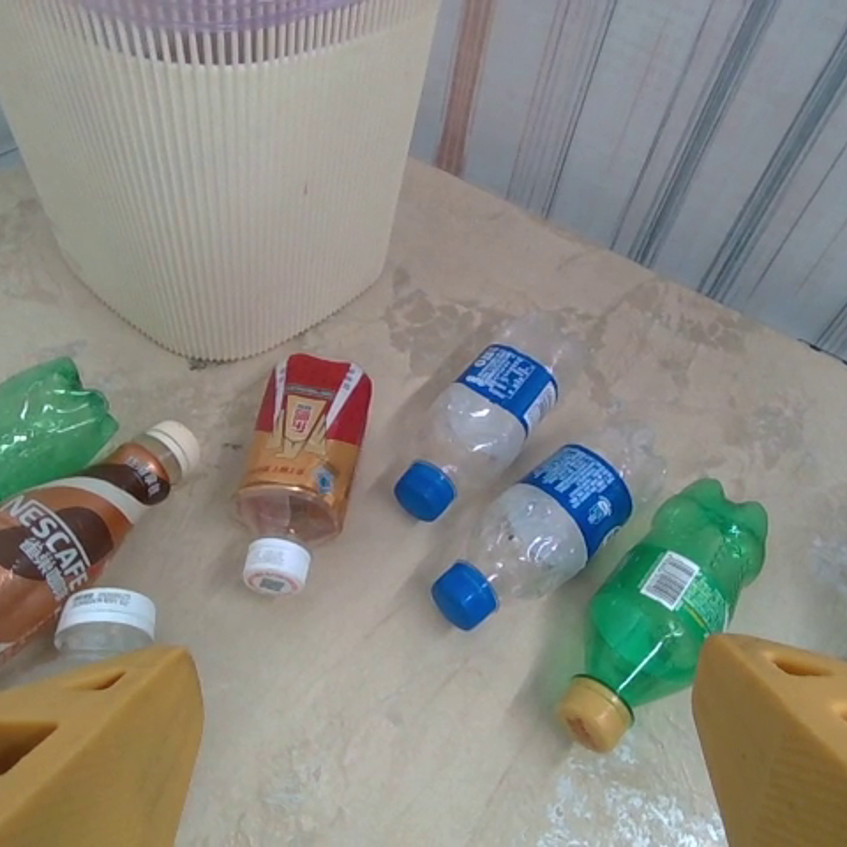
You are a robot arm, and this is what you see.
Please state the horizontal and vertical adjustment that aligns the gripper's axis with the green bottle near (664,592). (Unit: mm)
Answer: Right by 106 mm and down by 144 mm
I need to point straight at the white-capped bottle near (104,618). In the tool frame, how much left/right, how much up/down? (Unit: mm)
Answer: Left by 145 mm and down by 134 mm
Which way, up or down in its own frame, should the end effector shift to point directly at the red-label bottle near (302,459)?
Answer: Down
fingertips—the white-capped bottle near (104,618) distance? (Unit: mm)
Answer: Roughly 252 mm
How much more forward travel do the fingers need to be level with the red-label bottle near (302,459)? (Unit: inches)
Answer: Roughly 9.1 in
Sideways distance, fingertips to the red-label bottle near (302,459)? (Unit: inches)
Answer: Left by 2.7 in
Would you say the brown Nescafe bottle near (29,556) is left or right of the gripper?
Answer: Left
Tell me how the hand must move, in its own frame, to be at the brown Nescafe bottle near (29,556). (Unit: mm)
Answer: Left by 176 mm, down by 109 mm and forward by 166 mm
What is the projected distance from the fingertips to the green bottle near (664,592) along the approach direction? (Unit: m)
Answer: Roughly 0.187 m
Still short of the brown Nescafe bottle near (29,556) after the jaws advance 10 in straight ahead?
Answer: Nope
